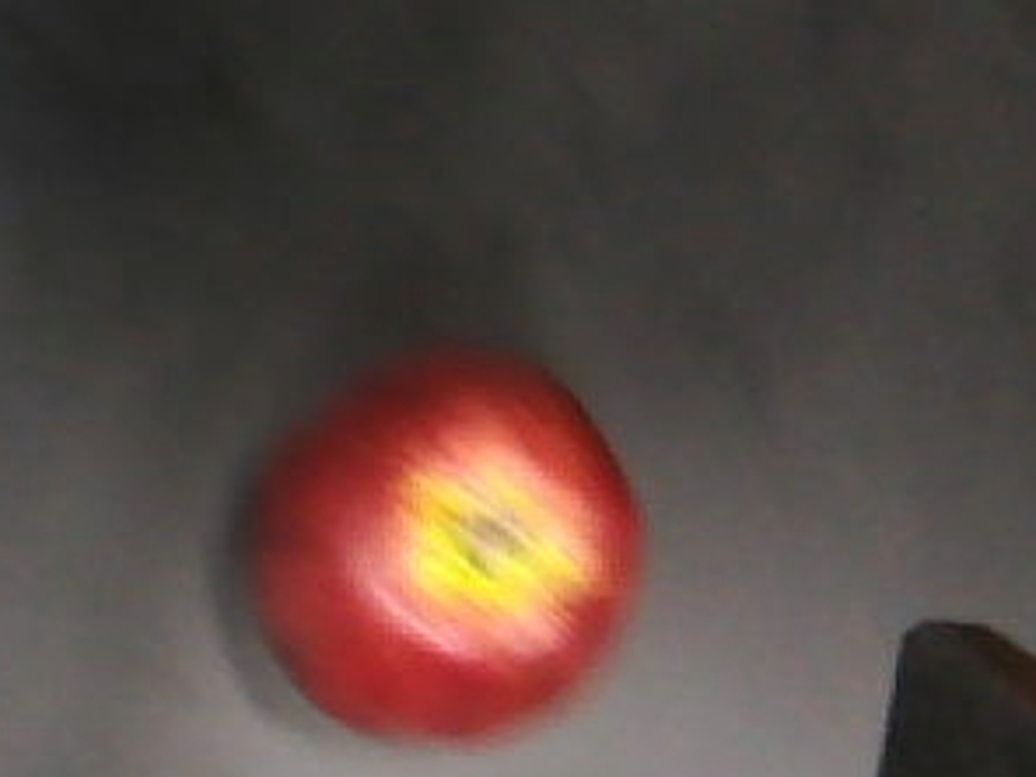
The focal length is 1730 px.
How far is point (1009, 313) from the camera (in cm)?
40.4
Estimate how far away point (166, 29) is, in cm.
39.5
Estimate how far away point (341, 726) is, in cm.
36.9
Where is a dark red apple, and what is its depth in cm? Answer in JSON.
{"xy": [442, 523], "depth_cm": 30.6}
